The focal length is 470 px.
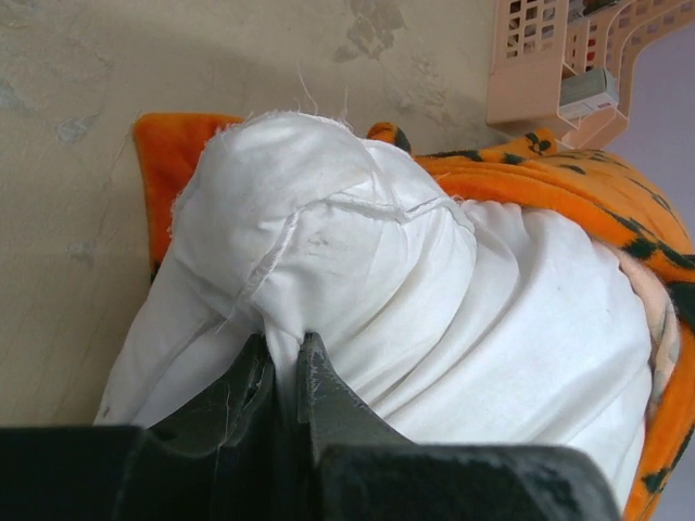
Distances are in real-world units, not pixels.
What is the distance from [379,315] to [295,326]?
30mm

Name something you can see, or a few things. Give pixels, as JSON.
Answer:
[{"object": "pillowcase", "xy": [597, 185]}]

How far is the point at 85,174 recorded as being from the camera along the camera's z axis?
26.1cm

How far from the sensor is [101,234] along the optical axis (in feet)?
0.89

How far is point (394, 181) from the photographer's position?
0.15 meters

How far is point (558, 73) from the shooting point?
563 mm

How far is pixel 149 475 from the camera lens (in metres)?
0.03

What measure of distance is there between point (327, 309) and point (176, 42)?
0.25 metres

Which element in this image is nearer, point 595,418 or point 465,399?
point 465,399

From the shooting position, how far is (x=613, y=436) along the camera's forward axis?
8.09 inches

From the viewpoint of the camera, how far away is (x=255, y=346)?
0.404ft

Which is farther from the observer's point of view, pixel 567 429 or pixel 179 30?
pixel 179 30

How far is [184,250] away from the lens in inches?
5.12

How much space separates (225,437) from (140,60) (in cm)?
28.3

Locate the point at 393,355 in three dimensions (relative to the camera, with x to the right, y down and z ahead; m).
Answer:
(0.014, 0.029, 0.145)

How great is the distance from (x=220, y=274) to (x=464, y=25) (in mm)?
550

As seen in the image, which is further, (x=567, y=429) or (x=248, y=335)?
(x=567, y=429)

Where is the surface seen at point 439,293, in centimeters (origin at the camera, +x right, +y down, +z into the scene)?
(3.0, 1.1, 15.6)
